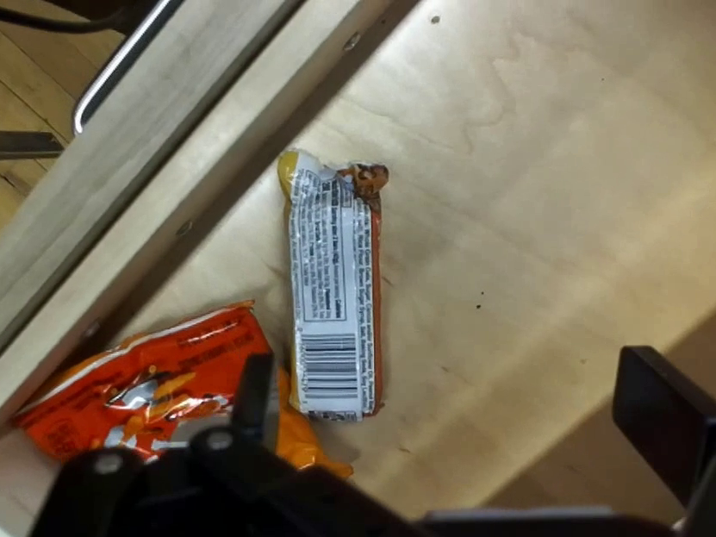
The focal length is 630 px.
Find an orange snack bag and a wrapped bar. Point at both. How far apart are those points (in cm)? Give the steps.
Orange snack bag: at (151, 388), depth ≈ 28.1 cm
Wrapped bar: at (334, 284), depth ≈ 27.2 cm
Gap in the image plane ≈ 9.3 cm
Depth gap = 28.1 - 27.2 = 0.9 cm
Total distance = sqrt(gap in the image plane^2 + depth gap^2) = sqrt(9.3^2 + 0.9^2) = 9.3 cm
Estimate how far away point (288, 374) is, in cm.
30.5
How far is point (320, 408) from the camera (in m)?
0.292
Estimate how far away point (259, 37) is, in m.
0.181
